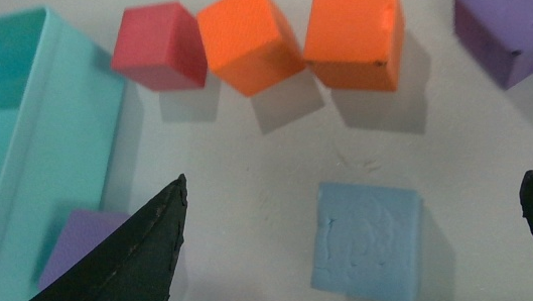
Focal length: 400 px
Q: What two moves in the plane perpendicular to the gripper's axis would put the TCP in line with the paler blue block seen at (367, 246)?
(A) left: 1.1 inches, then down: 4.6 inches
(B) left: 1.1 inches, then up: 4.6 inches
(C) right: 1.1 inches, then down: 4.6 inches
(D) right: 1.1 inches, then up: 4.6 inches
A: (C)
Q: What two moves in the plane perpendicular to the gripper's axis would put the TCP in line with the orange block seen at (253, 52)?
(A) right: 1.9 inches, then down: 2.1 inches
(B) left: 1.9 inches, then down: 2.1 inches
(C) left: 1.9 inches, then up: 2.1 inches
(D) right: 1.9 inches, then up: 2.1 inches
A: (B)
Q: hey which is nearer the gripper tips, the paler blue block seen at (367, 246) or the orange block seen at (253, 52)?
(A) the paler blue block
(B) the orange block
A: (A)
